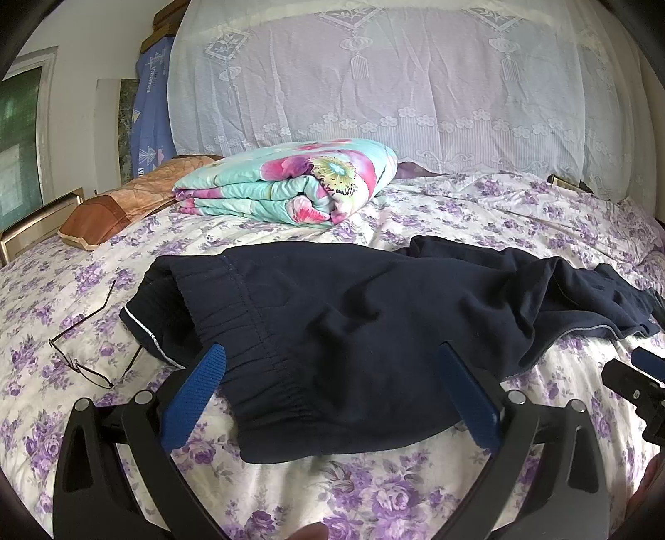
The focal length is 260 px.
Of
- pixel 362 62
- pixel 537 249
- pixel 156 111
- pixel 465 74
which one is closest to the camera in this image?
pixel 537 249

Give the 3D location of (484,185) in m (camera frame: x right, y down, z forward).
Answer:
(0.380, -0.219, 0.525)

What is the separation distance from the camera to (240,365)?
14.2 centimetres

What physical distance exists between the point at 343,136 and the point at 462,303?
660 millimetres

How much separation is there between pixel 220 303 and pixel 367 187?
36.3 cm

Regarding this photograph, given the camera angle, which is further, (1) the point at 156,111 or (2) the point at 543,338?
(1) the point at 156,111

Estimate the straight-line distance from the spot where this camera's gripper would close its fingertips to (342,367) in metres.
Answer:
0.03

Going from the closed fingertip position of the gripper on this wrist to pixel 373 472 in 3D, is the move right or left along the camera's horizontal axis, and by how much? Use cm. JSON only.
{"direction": "right", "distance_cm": 2.4}

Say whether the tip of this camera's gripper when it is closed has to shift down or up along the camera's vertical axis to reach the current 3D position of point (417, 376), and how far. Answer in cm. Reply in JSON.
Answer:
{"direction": "down", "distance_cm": 3.3}

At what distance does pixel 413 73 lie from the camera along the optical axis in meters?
0.52

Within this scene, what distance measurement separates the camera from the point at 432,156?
63.8cm

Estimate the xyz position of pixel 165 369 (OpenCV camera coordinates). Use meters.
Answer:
(-0.125, 0.072, 0.154)

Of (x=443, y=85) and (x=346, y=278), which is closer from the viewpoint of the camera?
(x=346, y=278)

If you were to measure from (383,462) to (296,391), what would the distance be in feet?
0.23

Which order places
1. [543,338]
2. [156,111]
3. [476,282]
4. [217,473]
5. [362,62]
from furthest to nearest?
1. [156,111]
2. [362,62]
3. [476,282]
4. [543,338]
5. [217,473]

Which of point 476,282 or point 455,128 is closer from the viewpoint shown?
point 476,282

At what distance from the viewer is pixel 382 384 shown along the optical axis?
14.5 centimetres

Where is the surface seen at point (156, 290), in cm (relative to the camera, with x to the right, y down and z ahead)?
(-14.4, 1.3, 17.5)

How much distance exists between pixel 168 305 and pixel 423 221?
426 millimetres

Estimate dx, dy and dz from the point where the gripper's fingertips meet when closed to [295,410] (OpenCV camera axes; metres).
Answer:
(-0.021, 0.044, 0.002)

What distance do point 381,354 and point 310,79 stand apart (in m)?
0.79

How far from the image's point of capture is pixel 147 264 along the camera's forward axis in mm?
295

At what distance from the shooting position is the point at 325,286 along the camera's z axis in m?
0.21

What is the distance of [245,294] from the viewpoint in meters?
0.17

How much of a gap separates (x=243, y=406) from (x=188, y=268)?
0.10 meters

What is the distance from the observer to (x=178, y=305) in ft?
0.60

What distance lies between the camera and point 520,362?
0.508 feet
